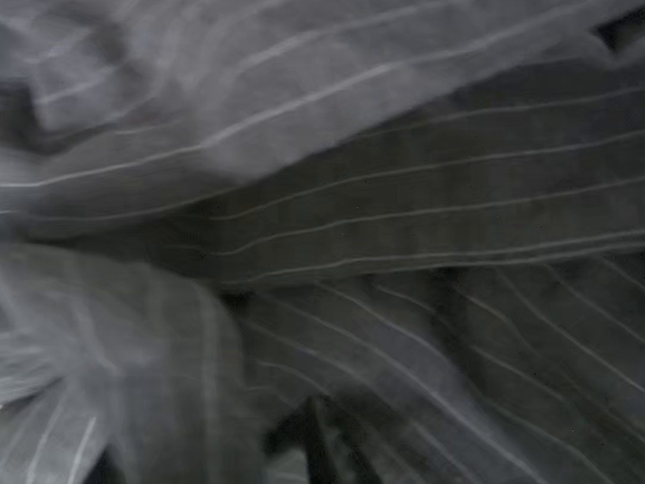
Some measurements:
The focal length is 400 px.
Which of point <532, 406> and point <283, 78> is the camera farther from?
point <532, 406>
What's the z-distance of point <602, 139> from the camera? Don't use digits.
twelve centimetres
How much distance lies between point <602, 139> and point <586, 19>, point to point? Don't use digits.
four centimetres
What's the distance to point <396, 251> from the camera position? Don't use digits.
thirteen centimetres
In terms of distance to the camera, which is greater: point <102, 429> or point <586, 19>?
point <586, 19>
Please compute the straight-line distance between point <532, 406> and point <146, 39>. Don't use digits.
fourteen centimetres
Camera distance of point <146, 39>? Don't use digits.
ten centimetres
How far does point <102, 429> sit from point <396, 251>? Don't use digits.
nine centimetres
